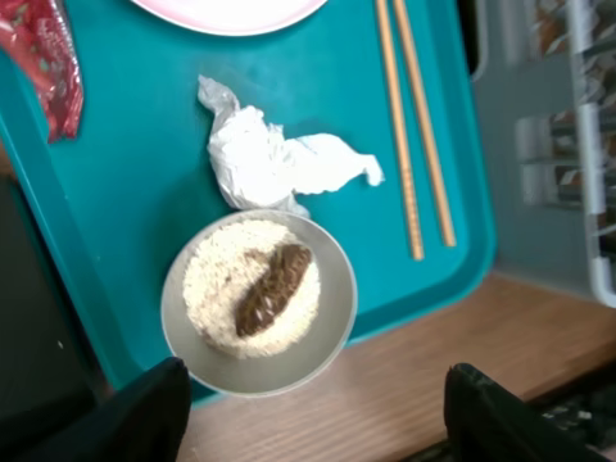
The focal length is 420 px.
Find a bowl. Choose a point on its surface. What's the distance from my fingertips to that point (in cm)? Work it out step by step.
Where the fingertips would meet: at (315, 379), depth: about 9.5 cm
Bowl: at (254, 376), depth: about 27.7 cm
Ahead = object depth - fingertip depth = 27.7 - 9.5 = 18.2 cm
Right of the fingertips: about -4.2 cm
Down from the fingertips: about 6.2 cm
Distance = sqrt(ahead^2 + right^2 + down^2) = sqrt(18.2^2 + (-4.2)^2 + 6.2^2) = 19.7 cm
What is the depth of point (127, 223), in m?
0.270
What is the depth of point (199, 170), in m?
0.277
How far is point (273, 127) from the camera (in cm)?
26.1
